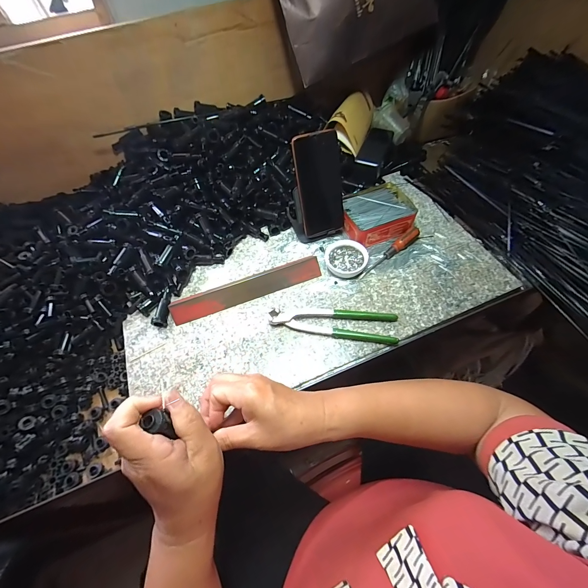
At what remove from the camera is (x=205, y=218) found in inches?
21.17

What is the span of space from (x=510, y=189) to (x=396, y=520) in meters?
0.60

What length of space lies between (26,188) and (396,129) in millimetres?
854

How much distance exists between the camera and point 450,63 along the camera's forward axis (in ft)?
2.24

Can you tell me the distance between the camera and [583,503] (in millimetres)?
191

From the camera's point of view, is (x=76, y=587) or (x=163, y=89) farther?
(x=76, y=587)

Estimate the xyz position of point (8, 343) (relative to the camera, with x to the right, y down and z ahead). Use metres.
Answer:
(-0.427, 0.074, 0.426)

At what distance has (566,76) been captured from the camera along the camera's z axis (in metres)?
0.54

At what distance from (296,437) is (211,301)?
0.926 feet

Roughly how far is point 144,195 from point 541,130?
2.504 ft

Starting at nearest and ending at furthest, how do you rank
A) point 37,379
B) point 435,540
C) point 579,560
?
1. point 579,560
2. point 435,540
3. point 37,379

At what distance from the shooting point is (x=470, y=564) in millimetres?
221

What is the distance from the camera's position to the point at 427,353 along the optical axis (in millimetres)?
914

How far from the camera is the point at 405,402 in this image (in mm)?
300

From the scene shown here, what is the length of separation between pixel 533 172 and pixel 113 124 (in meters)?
0.84

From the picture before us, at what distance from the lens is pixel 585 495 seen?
191mm

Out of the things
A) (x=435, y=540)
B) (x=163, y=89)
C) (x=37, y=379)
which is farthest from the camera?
(x=163, y=89)

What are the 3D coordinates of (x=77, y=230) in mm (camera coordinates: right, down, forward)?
(-388, -113, 510)

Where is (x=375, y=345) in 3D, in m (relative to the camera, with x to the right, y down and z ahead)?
(0.125, 0.079, 0.434)

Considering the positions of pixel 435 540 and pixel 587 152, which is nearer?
pixel 435 540

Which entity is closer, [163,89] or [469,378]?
[163,89]

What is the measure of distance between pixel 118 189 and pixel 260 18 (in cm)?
44.1

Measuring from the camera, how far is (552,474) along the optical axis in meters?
0.22
